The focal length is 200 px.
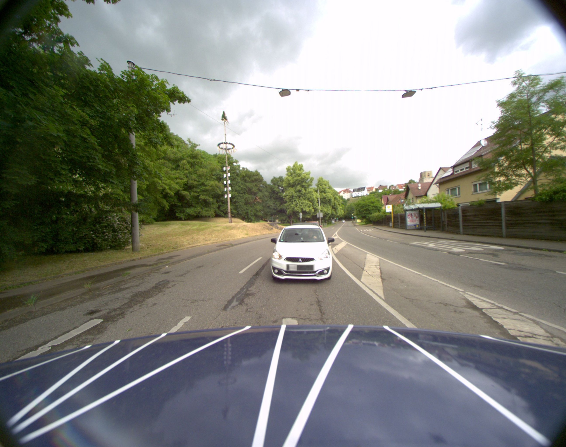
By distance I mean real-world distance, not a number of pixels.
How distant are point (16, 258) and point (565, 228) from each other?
2039cm

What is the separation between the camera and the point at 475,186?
24795 mm

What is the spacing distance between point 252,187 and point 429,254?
177 feet

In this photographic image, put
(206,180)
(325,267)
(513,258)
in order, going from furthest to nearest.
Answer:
(206,180) > (513,258) > (325,267)

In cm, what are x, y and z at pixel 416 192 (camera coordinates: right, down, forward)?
(3190, -806, 4783)

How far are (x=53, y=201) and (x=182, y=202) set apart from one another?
34.3m

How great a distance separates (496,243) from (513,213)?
206 centimetres

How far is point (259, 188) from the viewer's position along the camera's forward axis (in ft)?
221

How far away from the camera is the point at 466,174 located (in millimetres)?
25116

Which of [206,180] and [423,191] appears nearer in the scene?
[206,180]

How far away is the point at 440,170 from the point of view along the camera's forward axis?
39.6 m

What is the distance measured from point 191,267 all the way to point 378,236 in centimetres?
1809

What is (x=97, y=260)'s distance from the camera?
8656 millimetres

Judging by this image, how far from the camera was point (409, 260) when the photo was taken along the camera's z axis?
8049mm

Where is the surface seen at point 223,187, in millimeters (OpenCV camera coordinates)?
(-12323, -7674, 40125)

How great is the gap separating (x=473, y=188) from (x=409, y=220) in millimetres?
10507

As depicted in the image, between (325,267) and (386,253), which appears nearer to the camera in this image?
(325,267)

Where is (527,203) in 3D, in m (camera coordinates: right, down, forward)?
(12.42, -1.15, 10.16)

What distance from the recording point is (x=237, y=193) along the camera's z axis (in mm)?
46026

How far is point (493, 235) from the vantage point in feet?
39.5

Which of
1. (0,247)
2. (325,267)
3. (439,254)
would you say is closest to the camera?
(325,267)

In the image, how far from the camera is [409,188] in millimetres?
52279
